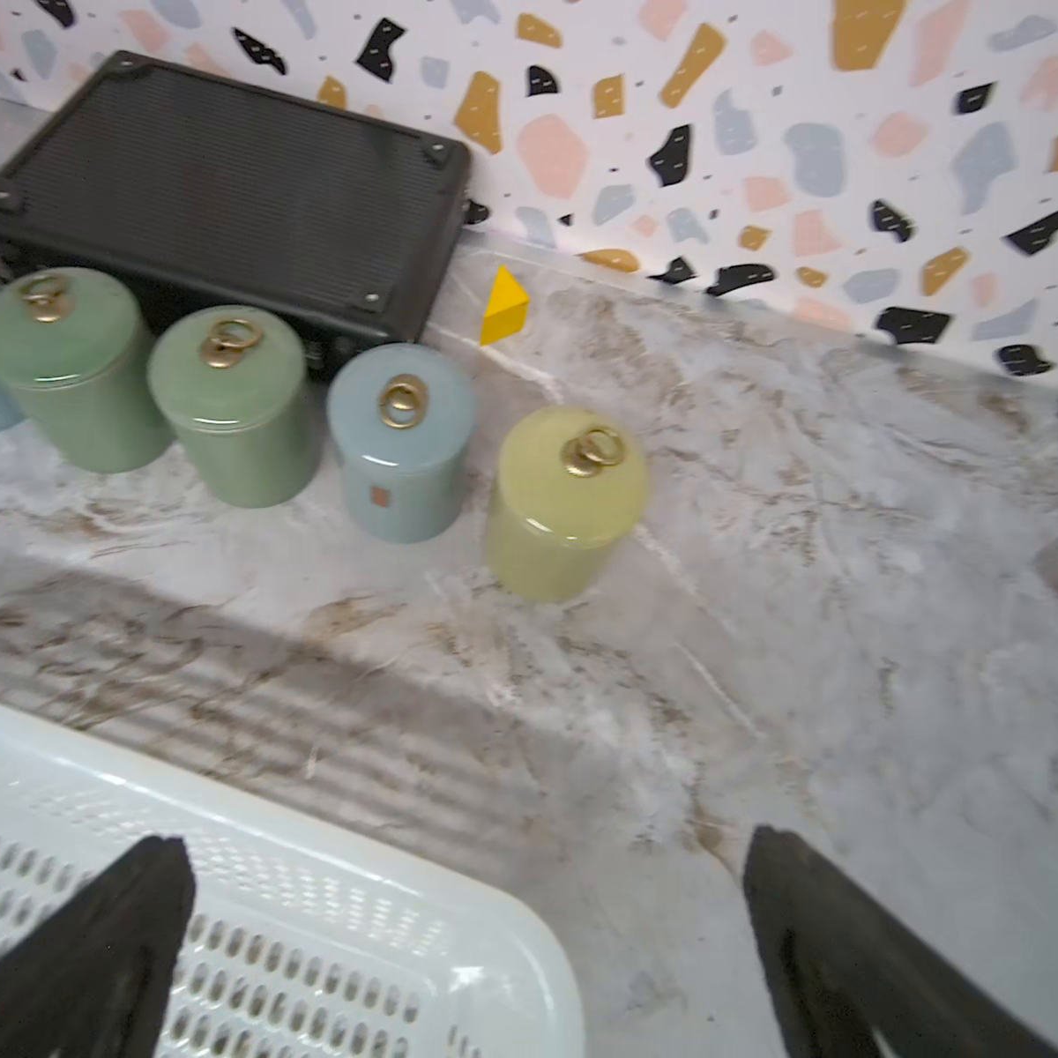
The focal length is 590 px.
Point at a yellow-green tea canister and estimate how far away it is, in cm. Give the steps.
Position in the image: (569, 497)
Edge pixels: (493, 492), (638, 519)
Span in pixels = sqrt((638 - 493)^2 + (519 - 492)^2) = 147 px
Actual span: about 7.4 cm
Depth = focal length * actual span / span in pixels = 590 * 7.4 / 147 = 29.7 cm
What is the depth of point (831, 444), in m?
0.446
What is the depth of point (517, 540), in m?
0.314
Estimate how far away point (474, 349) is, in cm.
45.3
